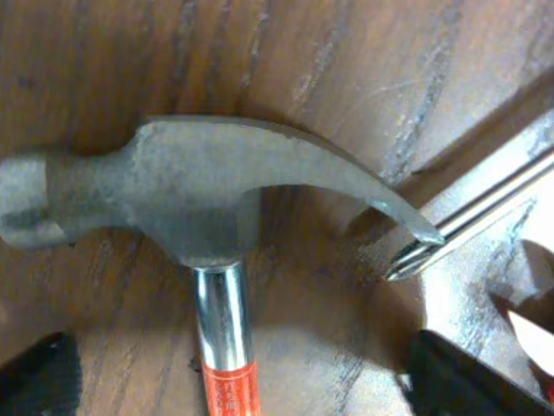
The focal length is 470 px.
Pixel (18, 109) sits 0.08 m from the camera.
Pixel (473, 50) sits 0.08 m from the camera.
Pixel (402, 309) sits 0.10 m from the camera.
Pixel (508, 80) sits 0.08 m from the camera.
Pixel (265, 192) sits 0.08 m from the camera.
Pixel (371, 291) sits 0.09 m from the camera.
